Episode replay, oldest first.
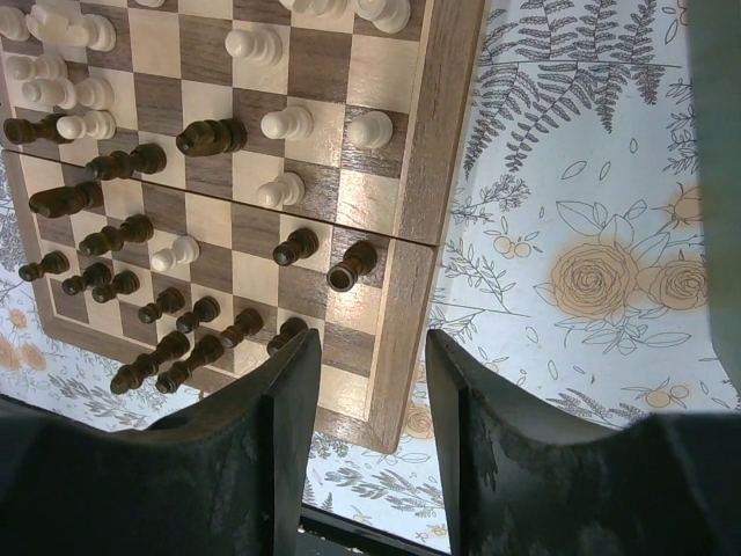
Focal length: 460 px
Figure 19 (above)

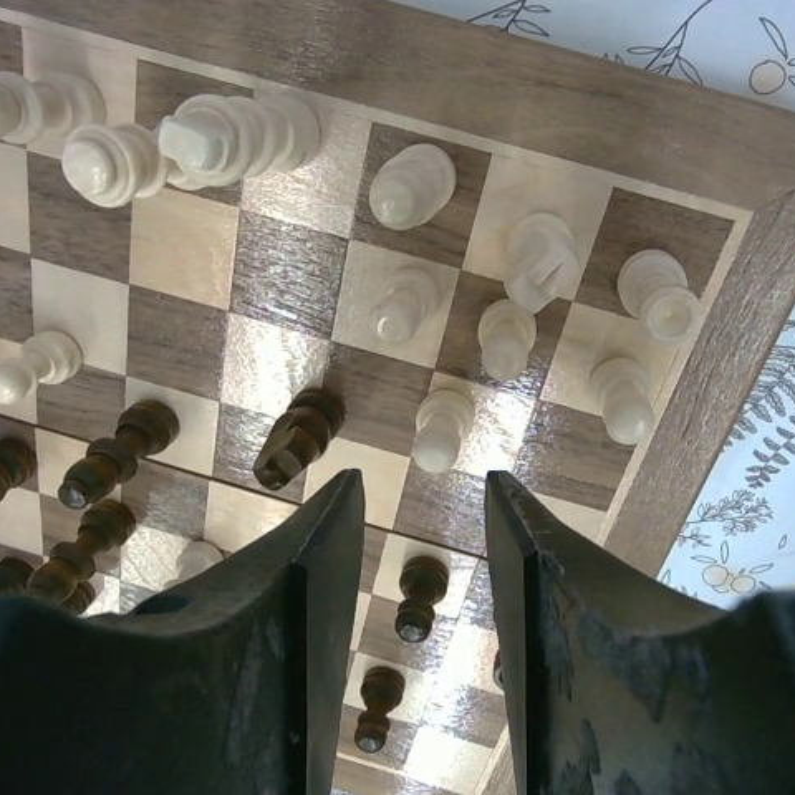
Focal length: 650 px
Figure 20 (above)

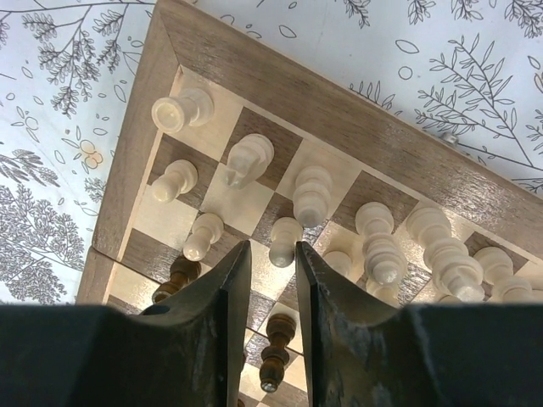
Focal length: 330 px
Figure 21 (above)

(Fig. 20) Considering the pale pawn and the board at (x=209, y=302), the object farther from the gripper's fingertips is the pale pawn.
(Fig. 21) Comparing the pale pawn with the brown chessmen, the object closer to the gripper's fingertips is the pale pawn.
